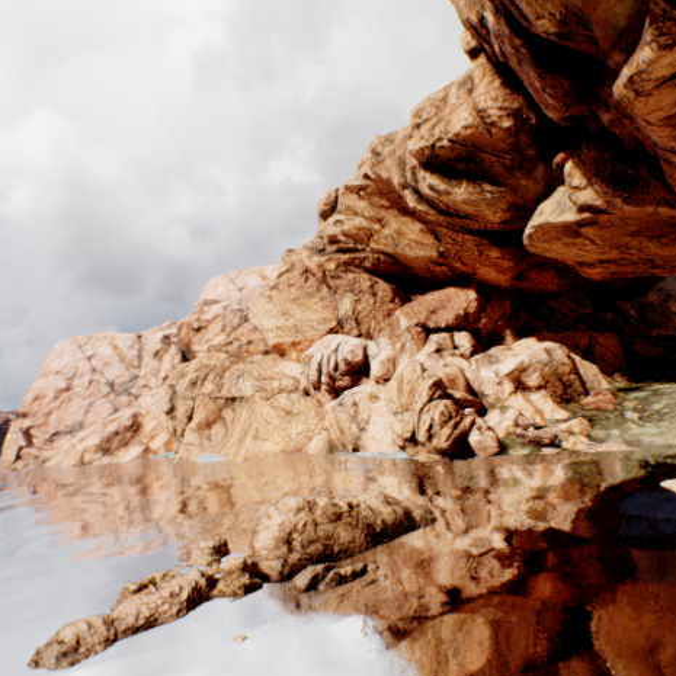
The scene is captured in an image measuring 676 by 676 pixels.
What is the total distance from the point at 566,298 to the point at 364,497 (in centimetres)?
4671

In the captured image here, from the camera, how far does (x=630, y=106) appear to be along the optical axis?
837 inches

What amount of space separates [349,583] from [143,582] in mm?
7755

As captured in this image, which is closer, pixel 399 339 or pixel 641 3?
pixel 641 3

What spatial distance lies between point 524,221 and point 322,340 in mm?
27827

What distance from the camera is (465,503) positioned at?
966 inches

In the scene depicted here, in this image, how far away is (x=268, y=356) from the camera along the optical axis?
70.5 metres

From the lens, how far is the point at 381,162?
4899cm

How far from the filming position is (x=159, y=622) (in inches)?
578

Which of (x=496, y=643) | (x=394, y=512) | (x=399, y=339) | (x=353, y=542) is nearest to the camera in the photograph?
(x=496, y=643)

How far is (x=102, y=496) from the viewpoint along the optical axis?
41330 millimetres

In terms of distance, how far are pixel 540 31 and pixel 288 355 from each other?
5169 centimetres

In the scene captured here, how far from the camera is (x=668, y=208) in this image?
98.1 feet

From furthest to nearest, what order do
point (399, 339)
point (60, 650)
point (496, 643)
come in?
point (399, 339) > point (60, 650) > point (496, 643)

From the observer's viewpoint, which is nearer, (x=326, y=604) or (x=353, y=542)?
(x=326, y=604)

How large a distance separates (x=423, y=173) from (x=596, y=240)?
48.9 feet

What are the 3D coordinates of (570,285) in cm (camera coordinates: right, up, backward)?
(2461, 531, -5146)

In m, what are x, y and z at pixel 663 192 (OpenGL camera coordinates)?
(19.45, 8.56, -29.74)

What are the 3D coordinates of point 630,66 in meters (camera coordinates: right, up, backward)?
(11.72, 10.85, -20.30)

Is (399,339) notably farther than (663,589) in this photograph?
Yes

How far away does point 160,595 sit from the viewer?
15359 mm

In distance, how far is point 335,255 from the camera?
6036cm

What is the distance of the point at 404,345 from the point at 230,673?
39010 millimetres
